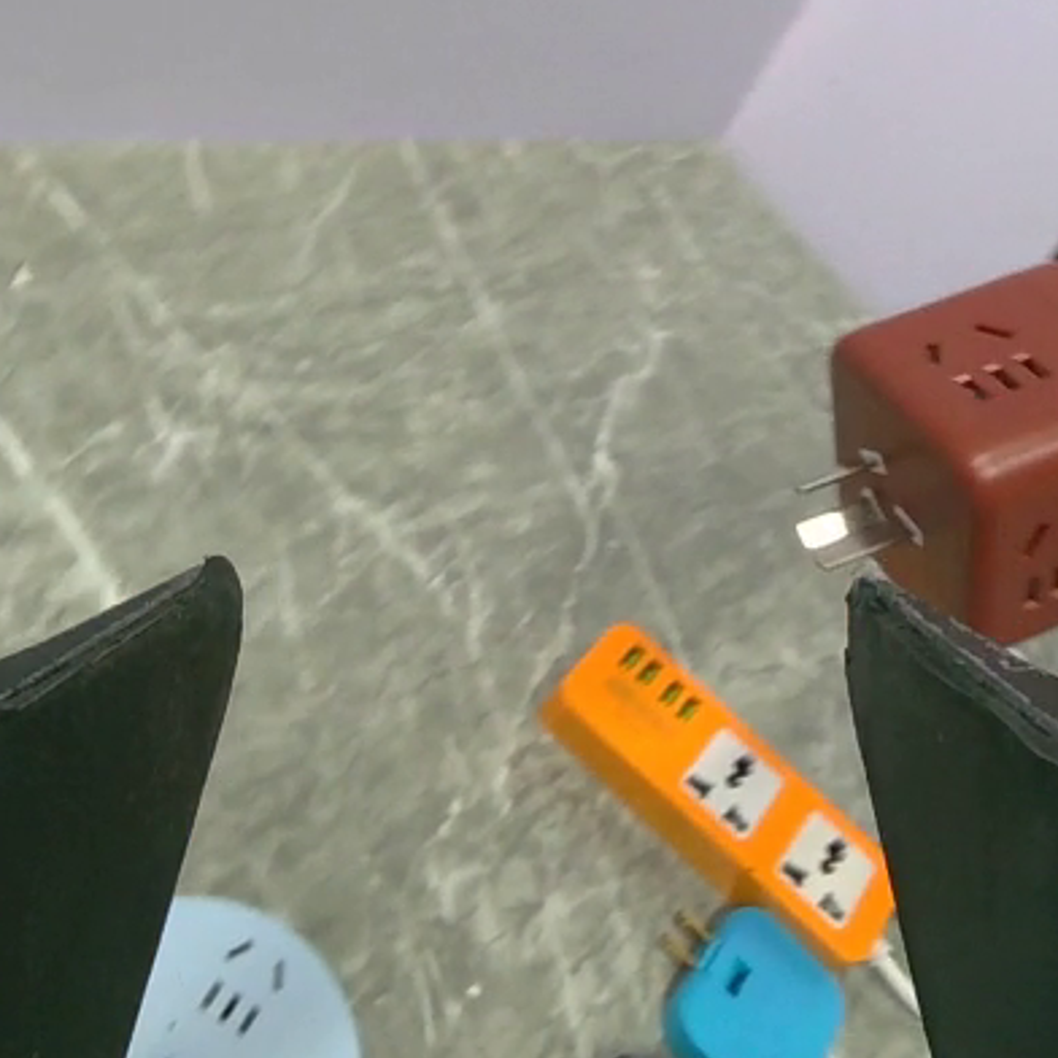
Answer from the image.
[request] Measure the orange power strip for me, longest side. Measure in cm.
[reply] 15.8cm.
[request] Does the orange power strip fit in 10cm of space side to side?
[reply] yep
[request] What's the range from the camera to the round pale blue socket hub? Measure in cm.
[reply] 29.4cm from the camera.
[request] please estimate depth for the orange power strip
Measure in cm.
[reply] That's 42.6cm.
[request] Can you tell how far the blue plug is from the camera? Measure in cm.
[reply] The blue plug sits about 38.4cm away.
